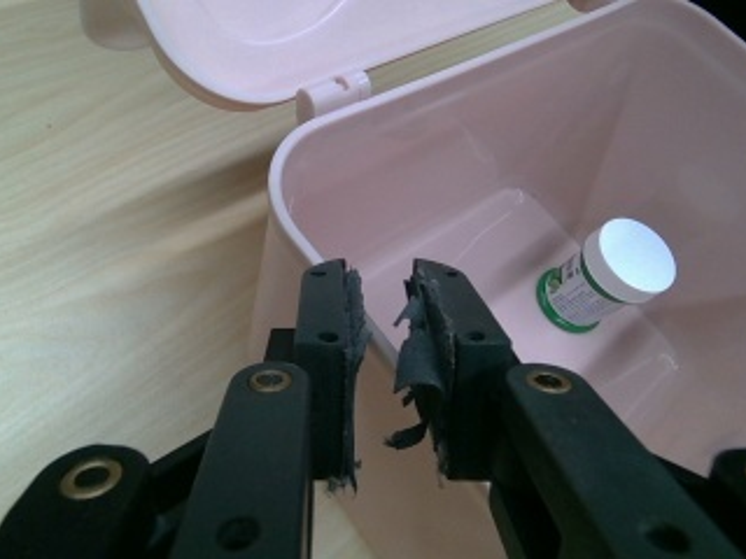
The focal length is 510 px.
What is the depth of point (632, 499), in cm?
5.0
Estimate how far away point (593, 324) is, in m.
0.268
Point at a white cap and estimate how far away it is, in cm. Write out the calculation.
Location: (628, 257)
Edge pixels: (599, 231), (660, 292)
Apparent size = sqrt((660 - 599)^2 + (292 - 231)^2) = 86 px
Actual size ≈ 3.8 cm
Distance from the camera = focal length * actual size / apparent size = 510 * 3.8 / 86 = 22.5 cm
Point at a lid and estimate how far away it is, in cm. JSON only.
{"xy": [245, 50], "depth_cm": 18.2}
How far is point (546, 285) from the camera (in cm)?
27.5
